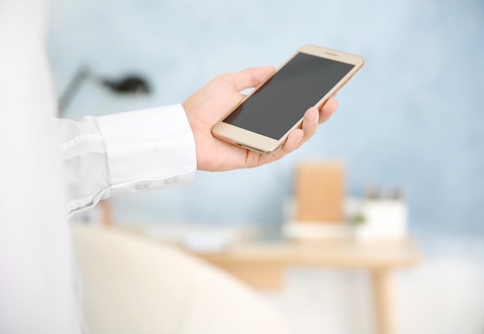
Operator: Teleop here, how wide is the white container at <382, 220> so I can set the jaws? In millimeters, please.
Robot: 172 millimeters or so.
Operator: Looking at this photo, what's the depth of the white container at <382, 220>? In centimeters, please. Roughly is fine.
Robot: It's 313 centimeters away.
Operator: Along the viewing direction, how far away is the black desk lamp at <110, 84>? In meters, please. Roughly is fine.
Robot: Roughly 3.30 meters.
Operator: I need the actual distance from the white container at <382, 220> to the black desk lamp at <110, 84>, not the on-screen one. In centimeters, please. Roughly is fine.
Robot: My estimate is 100 centimeters.
